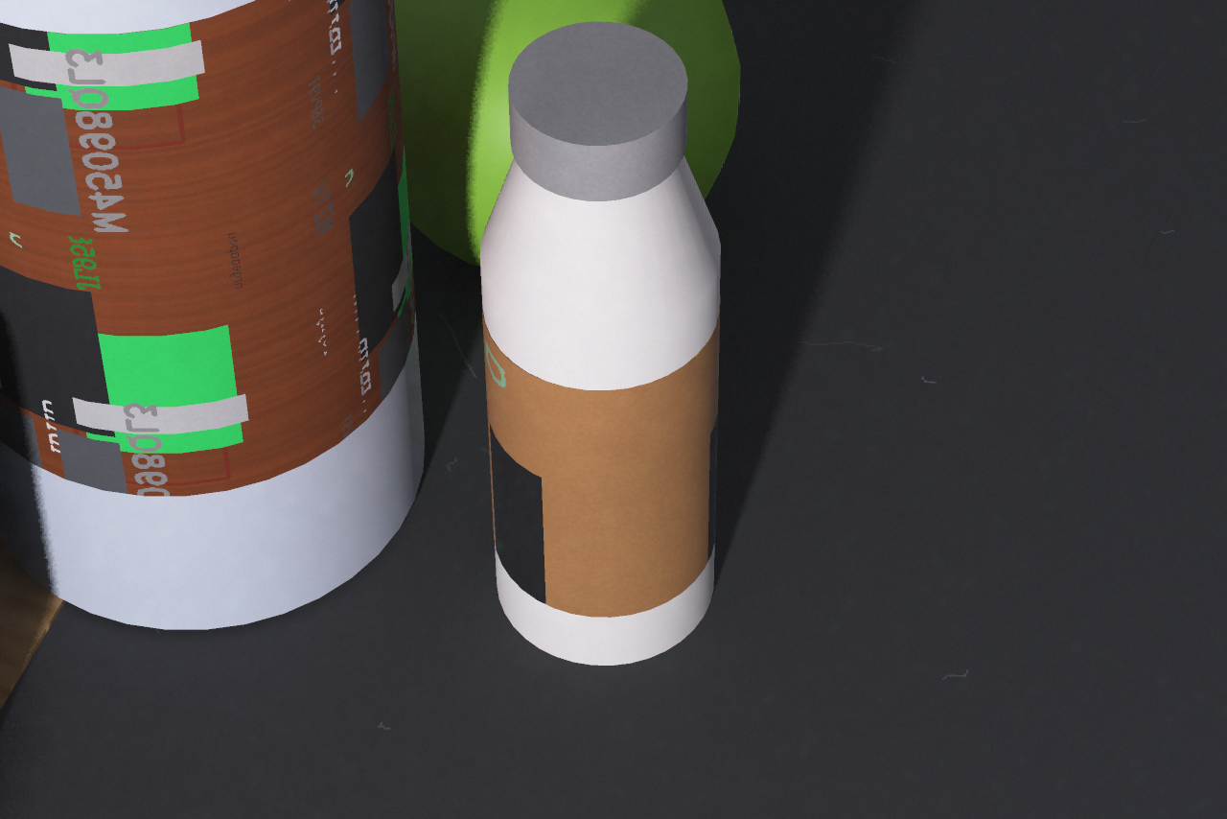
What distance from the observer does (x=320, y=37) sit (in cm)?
60.7

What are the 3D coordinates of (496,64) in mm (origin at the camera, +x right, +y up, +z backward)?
(-23, 67, -710)

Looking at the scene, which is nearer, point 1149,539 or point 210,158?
point 210,158

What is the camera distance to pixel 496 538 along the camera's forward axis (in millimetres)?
692

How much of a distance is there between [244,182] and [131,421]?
0.200 ft

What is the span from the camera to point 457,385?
2.439 ft

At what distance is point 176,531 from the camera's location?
67.9 cm

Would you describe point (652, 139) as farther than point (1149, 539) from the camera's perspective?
No

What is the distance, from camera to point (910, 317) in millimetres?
755

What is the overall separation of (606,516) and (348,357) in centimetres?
5.5

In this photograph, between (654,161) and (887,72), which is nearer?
(654,161)

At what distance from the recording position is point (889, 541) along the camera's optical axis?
71.6 centimetres

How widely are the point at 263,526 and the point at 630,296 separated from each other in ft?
0.325

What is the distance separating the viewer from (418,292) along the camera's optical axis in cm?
76.1

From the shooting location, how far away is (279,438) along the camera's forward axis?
0.667m

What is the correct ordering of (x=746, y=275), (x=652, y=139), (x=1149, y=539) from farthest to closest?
(x=746, y=275) → (x=1149, y=539) → (x=652, y=139)

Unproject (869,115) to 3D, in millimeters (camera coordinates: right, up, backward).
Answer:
(56, 64, -794)

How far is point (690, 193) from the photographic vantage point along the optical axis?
0.626 m

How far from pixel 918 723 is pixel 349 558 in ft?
0.373

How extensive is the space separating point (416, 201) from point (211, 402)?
94mm

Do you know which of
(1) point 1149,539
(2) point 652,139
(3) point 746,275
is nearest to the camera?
(2) point 652,139

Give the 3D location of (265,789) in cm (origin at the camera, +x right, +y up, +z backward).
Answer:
(-6.5, -7.0, -67.8)

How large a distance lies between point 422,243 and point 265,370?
12.3 centimetres
